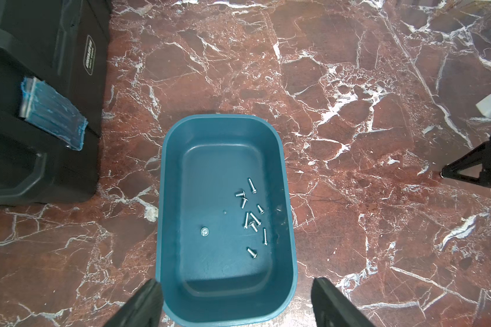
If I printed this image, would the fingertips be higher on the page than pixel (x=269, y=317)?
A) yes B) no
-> A)
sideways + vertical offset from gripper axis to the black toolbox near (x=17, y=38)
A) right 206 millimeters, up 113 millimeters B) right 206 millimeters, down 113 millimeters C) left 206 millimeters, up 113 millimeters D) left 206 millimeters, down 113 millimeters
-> C)
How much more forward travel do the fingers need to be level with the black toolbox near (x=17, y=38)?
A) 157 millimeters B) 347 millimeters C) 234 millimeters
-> A)
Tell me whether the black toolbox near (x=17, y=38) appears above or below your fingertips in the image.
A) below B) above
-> B)
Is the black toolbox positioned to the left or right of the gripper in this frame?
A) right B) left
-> B)
